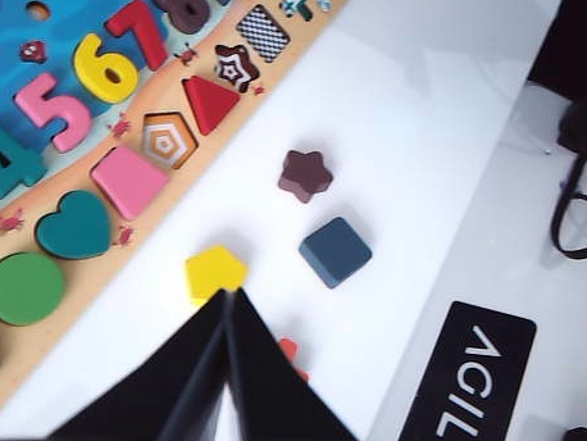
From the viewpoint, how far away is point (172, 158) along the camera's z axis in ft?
1.088

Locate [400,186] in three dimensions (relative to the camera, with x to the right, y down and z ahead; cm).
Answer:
(7.1, -2.3, 39.2)

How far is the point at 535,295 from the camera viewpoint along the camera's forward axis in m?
0.425

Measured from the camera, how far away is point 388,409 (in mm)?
358

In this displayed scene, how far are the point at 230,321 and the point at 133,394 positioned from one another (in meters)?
0.029

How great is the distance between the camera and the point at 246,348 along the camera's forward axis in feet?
0.301

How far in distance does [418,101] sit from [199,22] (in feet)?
0.550

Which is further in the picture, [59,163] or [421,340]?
[421,340]

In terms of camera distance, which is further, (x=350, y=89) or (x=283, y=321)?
(x=350, y=89)

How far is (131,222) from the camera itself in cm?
30.9

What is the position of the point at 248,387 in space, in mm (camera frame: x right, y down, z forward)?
(-6, 23, 80)

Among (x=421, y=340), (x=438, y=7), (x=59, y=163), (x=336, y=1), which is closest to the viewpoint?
(x=59, y=163)

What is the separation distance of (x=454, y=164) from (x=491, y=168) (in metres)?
0.065

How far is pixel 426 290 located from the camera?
36.9cm

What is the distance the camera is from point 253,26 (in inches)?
15.25

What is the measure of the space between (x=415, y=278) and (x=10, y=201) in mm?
237

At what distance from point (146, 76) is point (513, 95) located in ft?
0.934

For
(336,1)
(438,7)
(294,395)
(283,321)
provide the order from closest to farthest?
1. (294,395)
2. (283,321)
3. (336,1)
4. (438,7)

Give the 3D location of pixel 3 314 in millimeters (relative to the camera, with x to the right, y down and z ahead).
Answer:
(-133, 43, 263)

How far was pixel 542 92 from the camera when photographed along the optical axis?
52.4cm

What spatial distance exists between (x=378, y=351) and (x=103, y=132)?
0.200 meters

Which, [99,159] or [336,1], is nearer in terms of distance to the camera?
[99,159]

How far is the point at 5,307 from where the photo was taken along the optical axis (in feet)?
0.867
